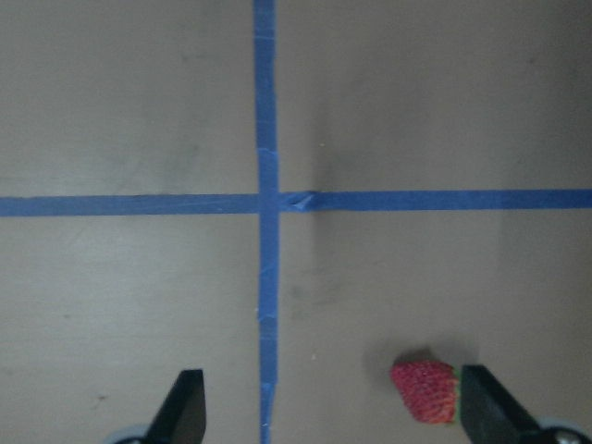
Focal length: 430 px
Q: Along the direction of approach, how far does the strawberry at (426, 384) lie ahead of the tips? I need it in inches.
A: 2.0 inches.
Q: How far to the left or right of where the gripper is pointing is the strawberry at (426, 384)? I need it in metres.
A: Right: 0.052 metres.
